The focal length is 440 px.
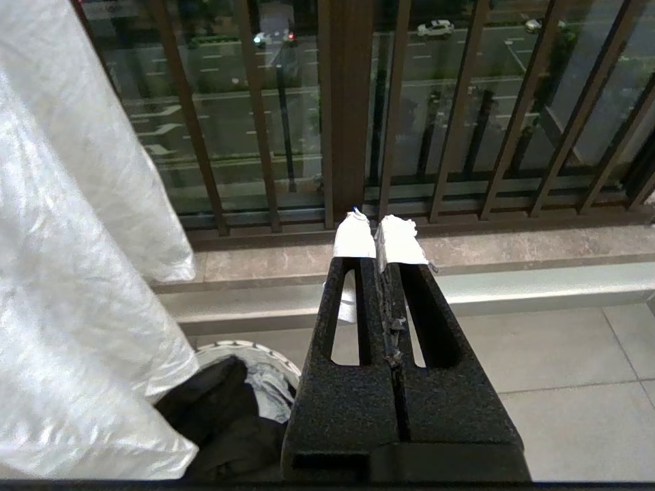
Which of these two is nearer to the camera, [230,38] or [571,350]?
[230,38]

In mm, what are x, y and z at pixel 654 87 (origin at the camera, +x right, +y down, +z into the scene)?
(682, -330, 896)

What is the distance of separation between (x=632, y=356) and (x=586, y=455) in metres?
0.336

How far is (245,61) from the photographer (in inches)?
34.76

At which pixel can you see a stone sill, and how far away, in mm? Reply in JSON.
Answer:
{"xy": [512, 248], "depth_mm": 1100}

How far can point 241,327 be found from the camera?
49.82 inches

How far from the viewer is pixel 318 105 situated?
95.2cm

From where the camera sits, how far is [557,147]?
1005mm

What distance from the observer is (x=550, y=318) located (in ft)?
4.205

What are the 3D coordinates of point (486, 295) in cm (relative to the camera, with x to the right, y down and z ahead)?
(45.0, 14.2, 124.1)

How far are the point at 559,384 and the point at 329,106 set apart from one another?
0.938m

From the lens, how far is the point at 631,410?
1118 mm

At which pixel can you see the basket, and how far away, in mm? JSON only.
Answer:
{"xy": [254, 351], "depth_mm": 872}

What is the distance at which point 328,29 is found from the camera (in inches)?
31.36

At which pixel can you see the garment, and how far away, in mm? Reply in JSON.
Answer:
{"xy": [220, 408], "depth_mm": 836}

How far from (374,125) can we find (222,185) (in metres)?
0.405

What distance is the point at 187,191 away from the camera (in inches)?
44.57

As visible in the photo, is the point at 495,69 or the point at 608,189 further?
the point at 608,189

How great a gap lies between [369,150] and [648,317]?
3.243 ft
